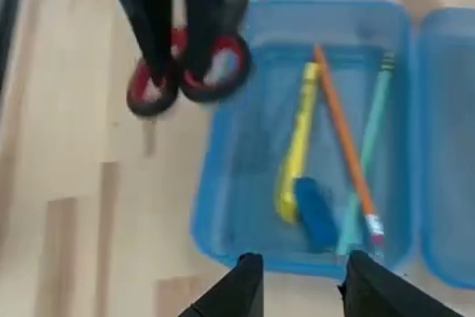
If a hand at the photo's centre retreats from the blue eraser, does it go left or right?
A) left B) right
A
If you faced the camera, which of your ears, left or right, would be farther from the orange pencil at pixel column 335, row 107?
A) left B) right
B
